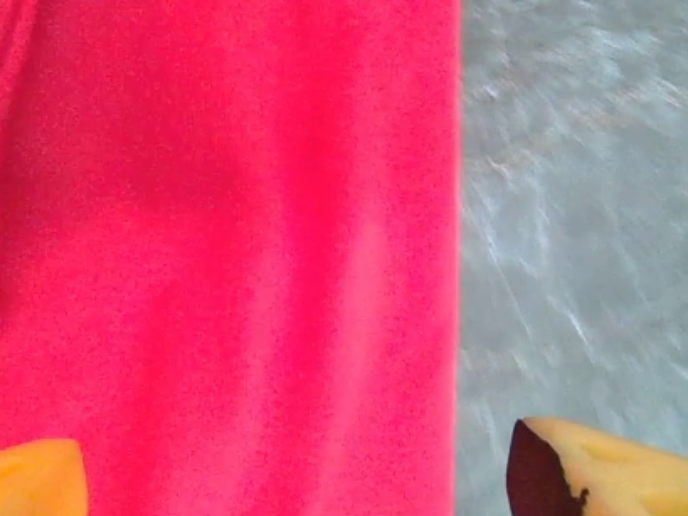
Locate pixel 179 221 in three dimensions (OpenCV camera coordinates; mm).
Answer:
(-32, -7, 126)

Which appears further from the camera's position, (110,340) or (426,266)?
(426,266)

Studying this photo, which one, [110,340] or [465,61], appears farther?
[465,61]

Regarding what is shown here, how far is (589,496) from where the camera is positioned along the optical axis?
74mm

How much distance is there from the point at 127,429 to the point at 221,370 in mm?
21

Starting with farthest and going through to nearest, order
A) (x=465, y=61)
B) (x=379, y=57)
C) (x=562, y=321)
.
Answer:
(x=562, y=321), (x=465, y=61), (x=379, y=57)

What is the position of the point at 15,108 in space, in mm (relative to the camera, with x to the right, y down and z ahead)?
(-58, -26, 110)

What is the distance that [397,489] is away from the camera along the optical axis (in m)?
0.159

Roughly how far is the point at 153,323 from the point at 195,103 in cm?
4.3

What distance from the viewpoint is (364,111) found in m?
0.140

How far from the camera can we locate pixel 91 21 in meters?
0.112

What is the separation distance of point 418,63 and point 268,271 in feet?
0.185

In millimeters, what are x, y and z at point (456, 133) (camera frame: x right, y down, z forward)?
(26, -29, 152)

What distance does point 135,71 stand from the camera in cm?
11.6

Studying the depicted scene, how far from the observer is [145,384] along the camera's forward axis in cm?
12.9

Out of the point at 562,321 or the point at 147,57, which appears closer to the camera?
the point at 147,57

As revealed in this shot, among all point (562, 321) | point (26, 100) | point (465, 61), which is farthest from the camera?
point (562, 321)

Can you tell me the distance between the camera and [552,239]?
18.1cm

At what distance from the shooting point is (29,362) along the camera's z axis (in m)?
0.119

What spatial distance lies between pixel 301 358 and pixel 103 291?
0.044 meters

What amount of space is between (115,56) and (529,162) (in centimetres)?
10.7

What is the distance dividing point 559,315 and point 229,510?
0.101 meters

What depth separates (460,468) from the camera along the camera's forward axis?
0.588ft
